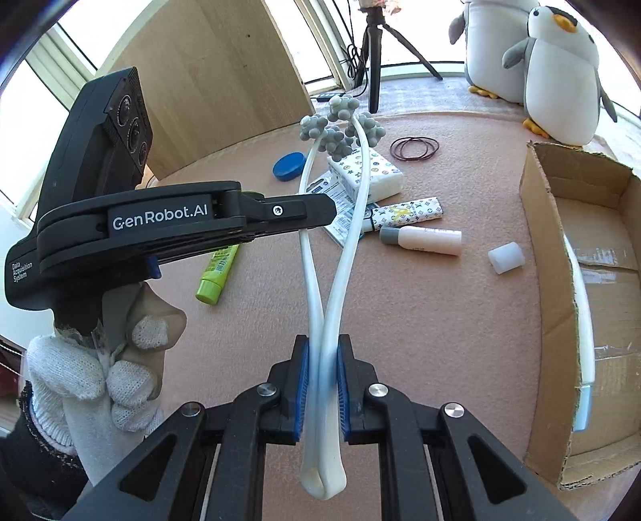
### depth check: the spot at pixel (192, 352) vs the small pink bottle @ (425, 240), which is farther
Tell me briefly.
The spot at pixel (192, 352), I'd say.

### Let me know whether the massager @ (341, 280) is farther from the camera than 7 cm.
yes

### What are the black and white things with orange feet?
They are penguin plush toys.

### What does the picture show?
A gripper holds a white two-pronged object with knobbly gray ends above a pink surface scattered with small items, with an open cardboard box on the right and penguin plush toys behind.

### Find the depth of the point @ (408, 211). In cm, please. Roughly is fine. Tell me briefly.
21 cm or so.

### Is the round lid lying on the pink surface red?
No, it's blue.

